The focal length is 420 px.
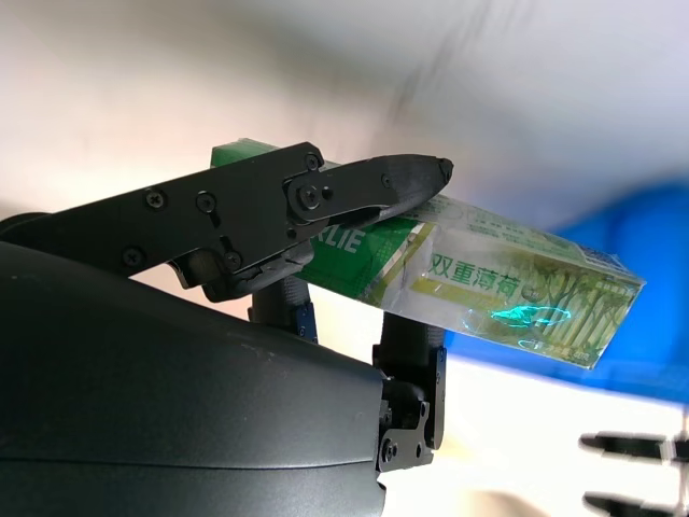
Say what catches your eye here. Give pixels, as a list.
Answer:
- green box [506, 288]

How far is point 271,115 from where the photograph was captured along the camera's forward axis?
0.170 meters

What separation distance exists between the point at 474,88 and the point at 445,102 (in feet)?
0.038

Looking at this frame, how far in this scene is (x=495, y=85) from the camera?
0.474 ft

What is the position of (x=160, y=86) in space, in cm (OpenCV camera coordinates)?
(-7.4, -6.6, 16.1)

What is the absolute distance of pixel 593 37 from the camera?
0.124 m

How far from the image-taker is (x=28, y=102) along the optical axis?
6.94 inches

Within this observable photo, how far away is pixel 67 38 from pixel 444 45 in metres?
0.126

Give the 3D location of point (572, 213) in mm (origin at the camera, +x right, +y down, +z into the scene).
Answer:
(109, -23, 210)

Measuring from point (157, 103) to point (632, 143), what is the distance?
0.607ft

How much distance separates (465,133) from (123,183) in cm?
18.1

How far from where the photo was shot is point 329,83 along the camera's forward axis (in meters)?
0.152

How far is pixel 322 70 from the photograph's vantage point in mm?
146

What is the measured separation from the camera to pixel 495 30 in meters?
0.126

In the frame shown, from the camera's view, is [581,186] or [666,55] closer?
[666,55]

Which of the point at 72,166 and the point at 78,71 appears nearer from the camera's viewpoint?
the point at 78,71

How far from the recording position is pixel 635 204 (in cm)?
18.5
